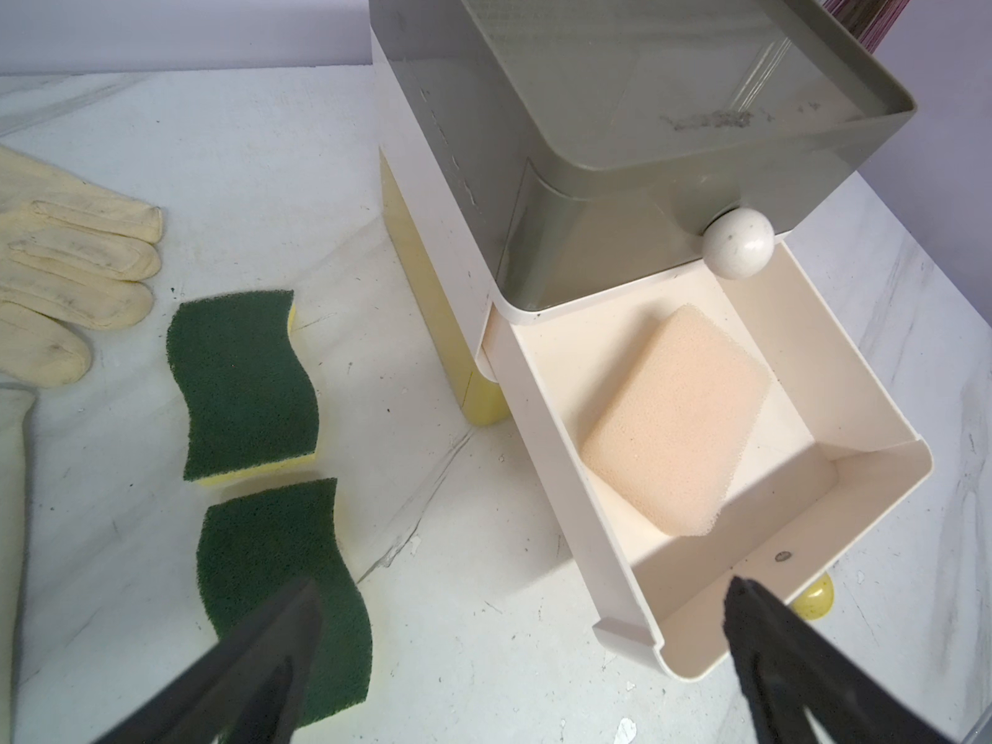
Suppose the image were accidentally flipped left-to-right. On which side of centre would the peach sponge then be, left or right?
left

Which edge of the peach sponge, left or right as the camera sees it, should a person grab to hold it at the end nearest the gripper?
left

